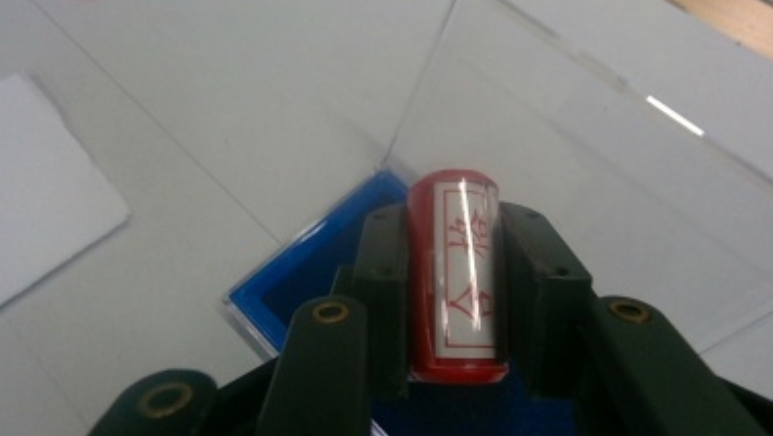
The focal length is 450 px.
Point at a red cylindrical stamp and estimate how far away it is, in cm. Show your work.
Position in the image: (452, 203)
Opposite edges: (452, 170), (459, 381)
Size in pixels = √((459 − 452)² + (381 − 170)²) = 211 px
Actual size ≈ 4.3 cm
Depth = focal length × actual size / size in pixels = 450 × 4.3 / 211 = 9.2 cm
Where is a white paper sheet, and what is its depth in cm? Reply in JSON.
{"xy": [54, 205], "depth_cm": 18.6}
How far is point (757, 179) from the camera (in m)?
0.237
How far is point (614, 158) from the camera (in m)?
0.232
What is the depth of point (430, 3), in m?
0.274
